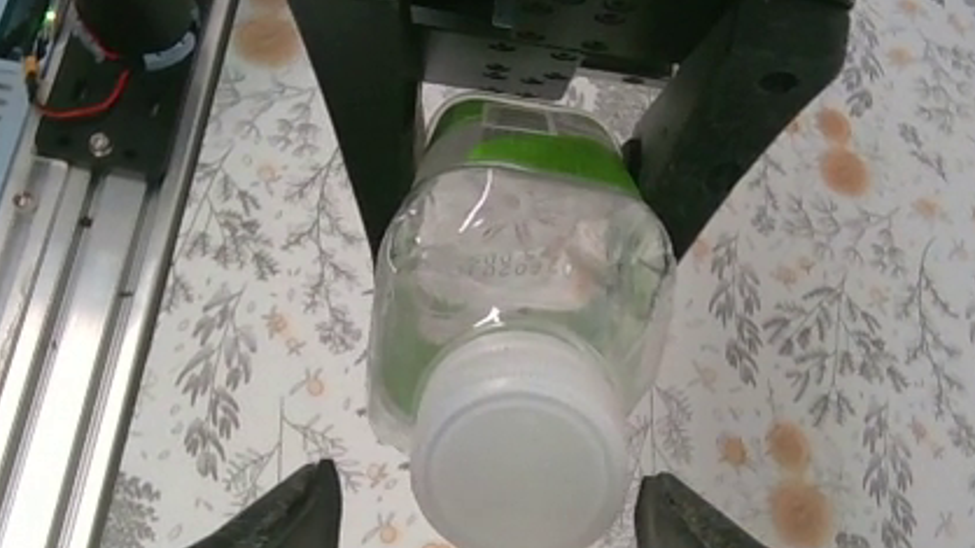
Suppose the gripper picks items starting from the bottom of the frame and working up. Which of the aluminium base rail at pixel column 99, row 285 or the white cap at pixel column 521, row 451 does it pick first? The white cap.
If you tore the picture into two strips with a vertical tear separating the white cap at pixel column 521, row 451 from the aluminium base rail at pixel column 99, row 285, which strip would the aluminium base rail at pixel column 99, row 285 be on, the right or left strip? Left.
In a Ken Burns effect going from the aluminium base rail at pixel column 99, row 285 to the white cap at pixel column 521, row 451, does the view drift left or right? Right.
